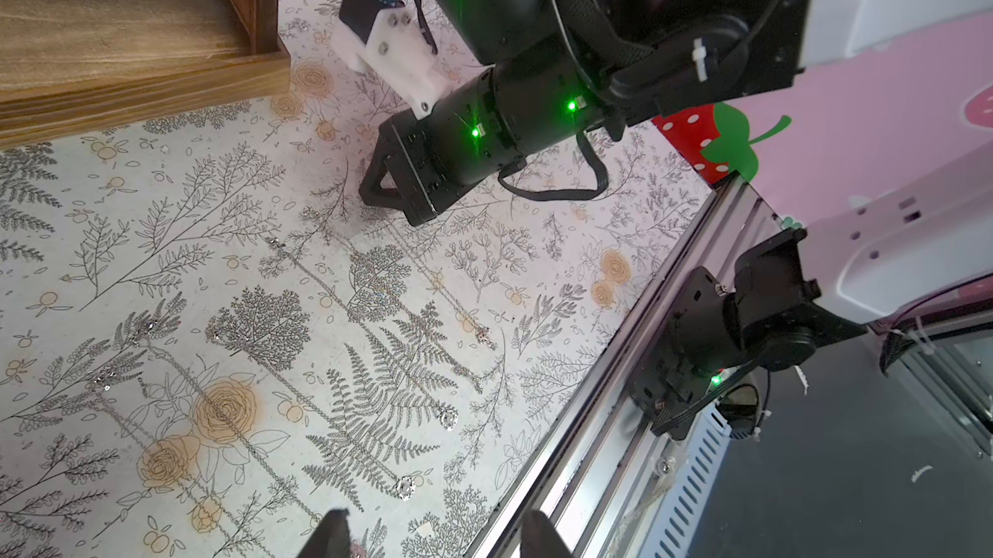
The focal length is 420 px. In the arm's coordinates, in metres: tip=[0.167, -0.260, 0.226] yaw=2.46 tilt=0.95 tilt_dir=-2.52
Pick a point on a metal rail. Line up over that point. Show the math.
Metal rail: at (607, 416)
Where the gripper would land: (335, 506)
Gap right in the image ≈ 0.230 m
Gap up in the image ≈ 0.064 m
Image right, in the arm's axes = (cos(yaw), sin(yaw)) = (cos(2.46), sin(2.46)) = (-0.777, 0.630)
Image up, in the arm's axes = (-sin(yaw), cos(yaw)) = (-0.630, -0.777)
Move = gap right × image right + gap up × image up = 0.230 × (-0.777, 0.630) + 0.064 × (-0.630, -0.777) = (-0.219, 0.095) m
Target = tip + move = (0.167, -0.260) + (-0.219, 0.095) = (-0.052, -0.165) m
Distance to move = √((-0.219)² + 0.095²) = 0.239 m
Lined up already (within 0.02 m)? 0.239 ≥ 0.02, so no
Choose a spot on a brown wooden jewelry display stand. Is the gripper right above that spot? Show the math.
Brown wooden jewelry display stand: at (51, 36)
Where the gripper would land: (335, 506)
Gap right in the image ≈ -0.243 m
Gap up in the image ≈ 0.305 m
Image right, in the arm's axes = (cos(yaw), sin(yaw)) = (cos(2.46), sin(2.46)) = (-0.777, 0.630)
Image up, in the arm's axes = (-sin(yaw), cos(yaw)) = (-0.630, -0.777)
Move = gap right × image right + gap up × image up = -0.243 × (-0.777, 0.630) + 0.305 × (-0.630, -0.777) = (-0.003, -0.390) m
Target = tip + move = (0.167, -0.260) + (-0.003, -0.390) = (0.164, -0.650) m
Distance to move = √((-0.003)² + (-0.390)²) = 0.390 m
Lined up (within 0.02 m)? 0.390 ≥ 0.02, so no
